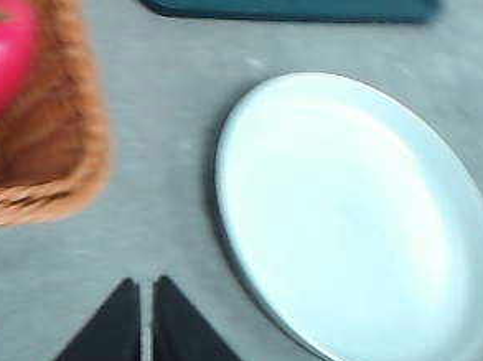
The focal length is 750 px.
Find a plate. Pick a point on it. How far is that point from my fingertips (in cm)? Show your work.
Where the fingertips would meet: at (153, 299), depth ≈ 12.3 cm
Plate: at (363, 243), depth ≈ 43.4 cm
Forward = object depth − fingertip depth = 43.4 − 12.3 = 31.1 cm
Right of the fingertips ≈ 12.4 cm
Down from the fingertips ≈ 4.2 cm
Total distance = √(forward² + right² + down²) = √(31.1² + 12.4² + 4.2²) = 33.7 cm
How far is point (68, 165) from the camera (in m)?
0.317
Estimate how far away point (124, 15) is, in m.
0.452
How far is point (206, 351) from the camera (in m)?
0.095
